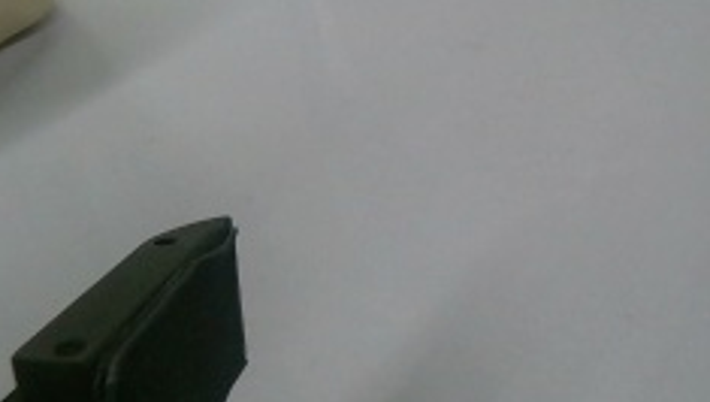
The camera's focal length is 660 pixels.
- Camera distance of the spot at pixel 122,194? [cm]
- 19.0 cm
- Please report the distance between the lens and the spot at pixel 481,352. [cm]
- 16.3 cm
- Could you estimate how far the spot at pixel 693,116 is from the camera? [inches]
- 8.7 in
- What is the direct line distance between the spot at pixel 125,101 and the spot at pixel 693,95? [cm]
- 19.2 cm
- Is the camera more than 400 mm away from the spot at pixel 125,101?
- no
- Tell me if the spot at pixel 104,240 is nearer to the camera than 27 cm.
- yes
